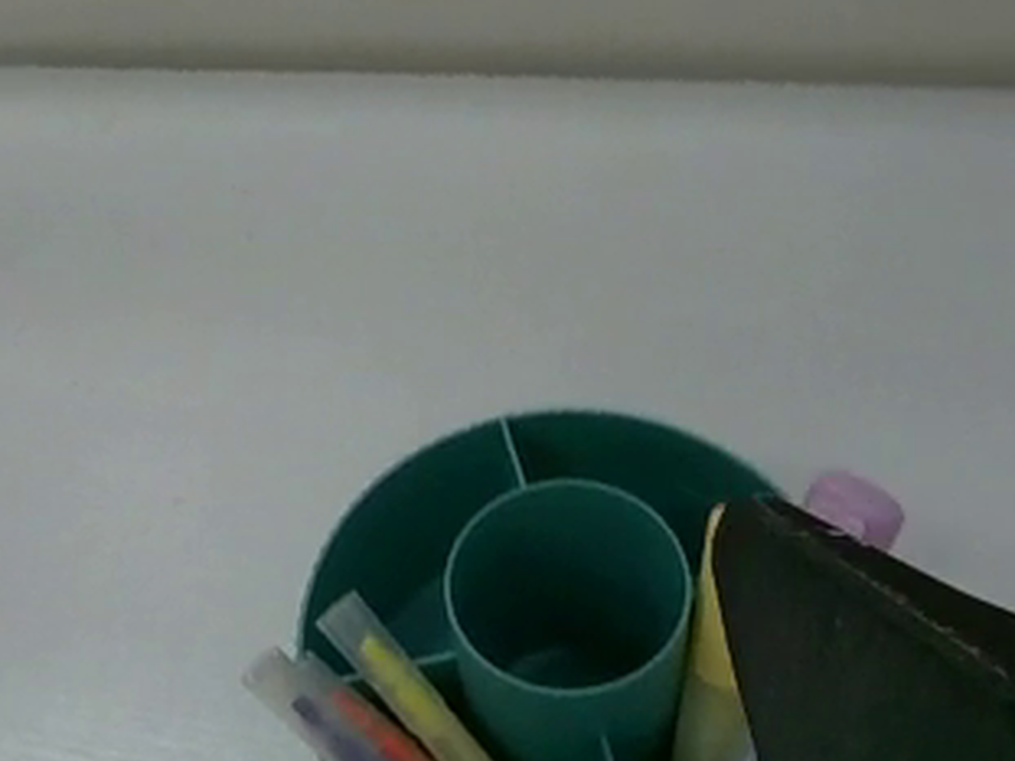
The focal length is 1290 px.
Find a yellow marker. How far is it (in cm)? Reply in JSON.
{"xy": [350, 625], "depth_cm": 33.6}
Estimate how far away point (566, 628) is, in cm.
38.4
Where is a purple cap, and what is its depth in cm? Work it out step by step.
Location: (850, 491)
Edge pixels: (815, 484), (898, 529)
Span in pixels = √((898 - 815)² + (529 - 484)²) = 94 px
Real span ≈ 2.2 cm
Depth = focal length · real span / span in pixels = 1290 · 2.2 / 94 = 30.2 cm
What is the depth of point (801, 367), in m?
0.499
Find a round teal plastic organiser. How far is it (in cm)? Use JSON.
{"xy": [393, 543], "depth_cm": 39.5}
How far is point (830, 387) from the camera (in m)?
0.490
